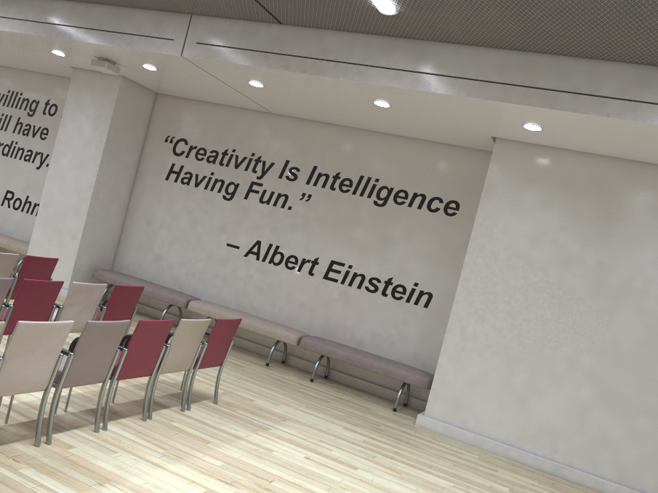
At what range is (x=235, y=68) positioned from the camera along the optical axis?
24.5 ft

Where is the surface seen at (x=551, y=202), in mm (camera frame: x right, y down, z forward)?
(2506, -495, 7284)

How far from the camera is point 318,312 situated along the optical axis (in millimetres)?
9154

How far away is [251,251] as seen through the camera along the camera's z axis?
9650mm

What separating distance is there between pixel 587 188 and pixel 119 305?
518 centimetres

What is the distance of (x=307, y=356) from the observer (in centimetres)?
915

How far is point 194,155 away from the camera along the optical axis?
10.2 meters

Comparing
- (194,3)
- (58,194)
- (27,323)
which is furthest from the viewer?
(58,194)

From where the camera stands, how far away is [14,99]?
38.8ft

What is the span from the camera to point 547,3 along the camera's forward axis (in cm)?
494

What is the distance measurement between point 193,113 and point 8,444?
6.97 metres

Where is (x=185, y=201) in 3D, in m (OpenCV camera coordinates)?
(-2.28, -0.71, 10.19)

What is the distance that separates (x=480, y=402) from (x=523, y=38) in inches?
157

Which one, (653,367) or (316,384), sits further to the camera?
(316,384)

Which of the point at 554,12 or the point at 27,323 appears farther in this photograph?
the point at 554,12

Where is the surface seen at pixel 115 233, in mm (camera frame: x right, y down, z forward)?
(-3476, -207, 10500)

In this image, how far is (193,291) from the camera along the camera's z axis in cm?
998

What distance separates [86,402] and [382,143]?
5329mm

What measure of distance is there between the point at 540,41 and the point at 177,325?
22.0 feet

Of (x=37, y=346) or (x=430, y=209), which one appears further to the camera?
(x=430, y=209)

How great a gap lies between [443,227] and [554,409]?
271 centimetres

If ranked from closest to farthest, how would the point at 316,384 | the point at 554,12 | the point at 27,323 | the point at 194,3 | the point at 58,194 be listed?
1. the point at 27,323
2. the point at 554,12
3. the point at 194,3
4. the point at 316,384
5. the point at 58,194

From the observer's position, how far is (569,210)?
7.20 m
